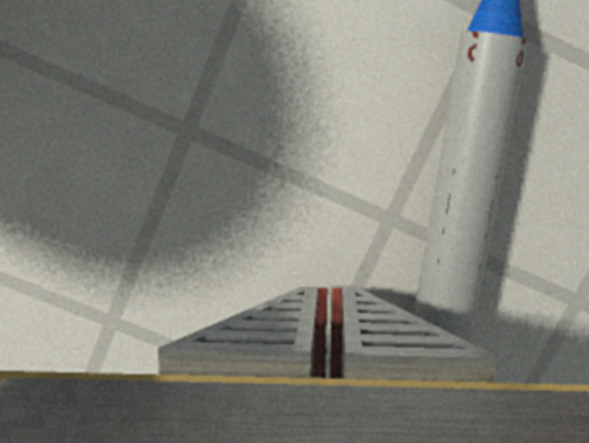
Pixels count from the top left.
Query: How much up-down offset separates the marker near (473, 155) from the TCP's approach line in the tool frame? I need it in cm.
Result: up: 4.0 cm
Query: In the wrist cam view, is the spot at pixel (542, 17) up or down from where the gripper points, and by how much? I need it in cm.
Result: up: 7.0 cm
Query: The spot at pixel (542, 17), left or right of the fingertips, and how much? I need it in cm.
Result: right: 4.9 cm
Query: Lateral offset direction of the marker near (473, 155) relative to the TCP: left or right?
Result: right
